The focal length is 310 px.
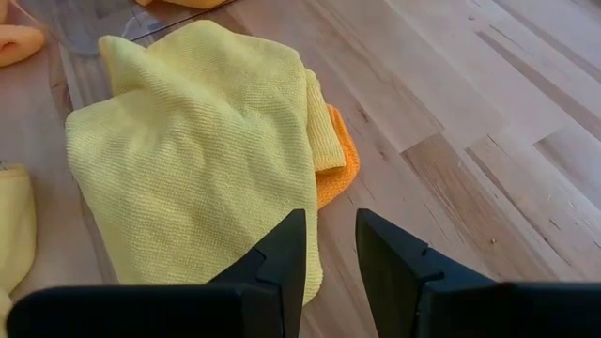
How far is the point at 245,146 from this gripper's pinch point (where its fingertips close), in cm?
9.2

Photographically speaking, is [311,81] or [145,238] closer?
[145,238]

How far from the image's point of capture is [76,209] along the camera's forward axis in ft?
0.754

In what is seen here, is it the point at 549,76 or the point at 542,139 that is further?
the point at 549,76

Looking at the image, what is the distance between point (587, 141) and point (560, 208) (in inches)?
2.55

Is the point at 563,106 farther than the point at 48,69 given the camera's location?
No

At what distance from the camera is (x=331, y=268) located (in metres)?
0.201

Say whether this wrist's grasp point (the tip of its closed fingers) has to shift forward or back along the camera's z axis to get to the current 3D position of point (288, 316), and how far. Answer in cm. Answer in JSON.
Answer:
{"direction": "back", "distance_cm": 4.3}

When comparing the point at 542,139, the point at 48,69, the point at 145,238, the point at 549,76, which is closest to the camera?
the point at 145,238

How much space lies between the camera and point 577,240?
199mm

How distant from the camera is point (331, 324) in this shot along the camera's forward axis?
0.614 feet

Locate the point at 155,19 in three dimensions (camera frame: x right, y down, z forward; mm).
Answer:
(-159, -157, 315)

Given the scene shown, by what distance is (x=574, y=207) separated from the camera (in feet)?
0.684

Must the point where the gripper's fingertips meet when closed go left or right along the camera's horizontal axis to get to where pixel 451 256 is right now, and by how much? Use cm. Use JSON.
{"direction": "right", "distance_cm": 8.4}

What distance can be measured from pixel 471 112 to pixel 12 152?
0.385 meters

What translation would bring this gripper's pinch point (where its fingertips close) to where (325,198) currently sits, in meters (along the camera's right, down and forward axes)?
(0.002, 0.001, 0.097)

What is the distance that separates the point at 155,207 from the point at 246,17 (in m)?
0.225

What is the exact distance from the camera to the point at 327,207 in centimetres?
21.9

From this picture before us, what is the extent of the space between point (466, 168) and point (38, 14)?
0.457 meters

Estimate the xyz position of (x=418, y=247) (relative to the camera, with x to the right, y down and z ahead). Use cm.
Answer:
(2.7, 1.9, 7.5)

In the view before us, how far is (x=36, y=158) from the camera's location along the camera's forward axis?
25.2 cm

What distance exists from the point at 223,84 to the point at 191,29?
0.082 metres

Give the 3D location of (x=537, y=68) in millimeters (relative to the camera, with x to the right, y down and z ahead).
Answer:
(199, -88, 261)

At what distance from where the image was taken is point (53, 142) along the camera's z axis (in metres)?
0.258

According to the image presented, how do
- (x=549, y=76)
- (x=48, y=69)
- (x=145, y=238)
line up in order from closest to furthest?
(x=145, y=238) < (x=549, y=76) < (x=48, y=69)

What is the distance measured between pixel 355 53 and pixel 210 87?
0.140 m

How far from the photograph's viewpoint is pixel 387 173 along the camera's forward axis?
0.228 m
